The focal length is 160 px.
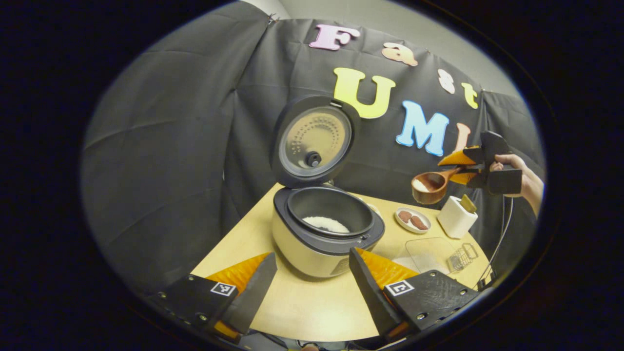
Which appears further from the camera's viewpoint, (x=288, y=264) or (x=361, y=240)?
(x=288, y=264)

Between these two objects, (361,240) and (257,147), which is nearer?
(361,240)

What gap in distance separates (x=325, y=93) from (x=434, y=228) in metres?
0.983

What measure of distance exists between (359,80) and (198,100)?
81.2cm

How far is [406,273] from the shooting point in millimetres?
77

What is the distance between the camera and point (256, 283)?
81mm

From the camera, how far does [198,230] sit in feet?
2.084

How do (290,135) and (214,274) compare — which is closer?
(214,274)

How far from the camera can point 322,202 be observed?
1.516 ft

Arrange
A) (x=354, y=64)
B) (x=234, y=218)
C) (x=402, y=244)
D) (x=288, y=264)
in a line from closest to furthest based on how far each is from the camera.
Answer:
(x=288, y=264)
(x=402, y=244)
(x=354, y=64)
(x=234, y=218)

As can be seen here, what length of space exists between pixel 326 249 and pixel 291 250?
85mm

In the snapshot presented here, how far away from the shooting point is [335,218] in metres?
0.470

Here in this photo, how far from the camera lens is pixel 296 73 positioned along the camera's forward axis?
2.145ft

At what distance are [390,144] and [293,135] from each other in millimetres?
654

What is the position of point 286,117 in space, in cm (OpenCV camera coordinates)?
(-5.2, -14.3, 29.0)

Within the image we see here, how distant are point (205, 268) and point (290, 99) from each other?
876mm

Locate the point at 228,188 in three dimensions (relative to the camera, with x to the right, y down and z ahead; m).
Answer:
(-0.540, 0.062, 0.896)

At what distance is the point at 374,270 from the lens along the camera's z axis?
0.091 meters

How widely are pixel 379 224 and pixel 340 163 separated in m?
0.237

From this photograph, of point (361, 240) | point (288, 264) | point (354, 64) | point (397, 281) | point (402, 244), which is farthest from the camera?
point (354, 64)

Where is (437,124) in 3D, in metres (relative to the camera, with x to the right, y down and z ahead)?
(0.782, -0.393, 0.678)

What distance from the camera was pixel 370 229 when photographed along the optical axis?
0.309 meters

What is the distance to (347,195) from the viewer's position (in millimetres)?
442
